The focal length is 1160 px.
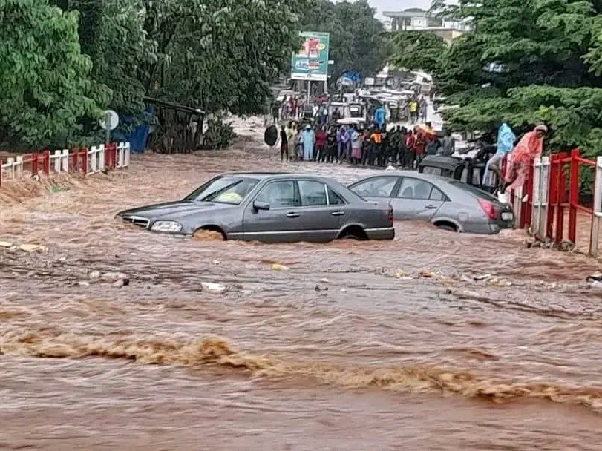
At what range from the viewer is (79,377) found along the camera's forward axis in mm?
6868

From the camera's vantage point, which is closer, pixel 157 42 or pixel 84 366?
pixel 84 366

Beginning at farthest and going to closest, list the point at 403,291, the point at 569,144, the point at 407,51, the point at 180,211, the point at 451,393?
the point at 407,51 > the point at 569,144 > the point at 180,211 > the point at 403,291 > the point at 451,393

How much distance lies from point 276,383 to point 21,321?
8.55 ft

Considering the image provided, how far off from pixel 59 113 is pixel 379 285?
2482cm

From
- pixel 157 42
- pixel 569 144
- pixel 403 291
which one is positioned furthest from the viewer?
pixel 157 42

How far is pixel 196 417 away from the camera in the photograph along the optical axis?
5.90 m

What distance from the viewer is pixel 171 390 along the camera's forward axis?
6.53 metres

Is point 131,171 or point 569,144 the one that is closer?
point 569,144

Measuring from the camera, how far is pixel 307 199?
578 inches

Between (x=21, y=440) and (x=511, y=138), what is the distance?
18.3 metres

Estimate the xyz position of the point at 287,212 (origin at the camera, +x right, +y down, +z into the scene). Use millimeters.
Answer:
(-165, -161, 14340)

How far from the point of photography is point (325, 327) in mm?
8686

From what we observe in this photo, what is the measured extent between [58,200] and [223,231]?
9.04 meters

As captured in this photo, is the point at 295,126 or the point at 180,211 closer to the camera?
the point at 180,211

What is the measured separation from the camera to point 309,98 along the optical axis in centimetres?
7408

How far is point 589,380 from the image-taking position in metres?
6.80

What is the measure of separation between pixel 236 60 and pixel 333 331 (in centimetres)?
3735

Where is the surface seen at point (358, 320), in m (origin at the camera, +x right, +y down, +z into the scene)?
(0.44, 0.73, 8.93)

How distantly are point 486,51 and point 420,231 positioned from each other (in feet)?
37.7

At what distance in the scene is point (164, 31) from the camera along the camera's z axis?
4283cm

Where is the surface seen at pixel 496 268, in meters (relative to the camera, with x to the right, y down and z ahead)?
(2.26, 0.50, 13.30)

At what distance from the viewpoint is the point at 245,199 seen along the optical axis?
14161mm
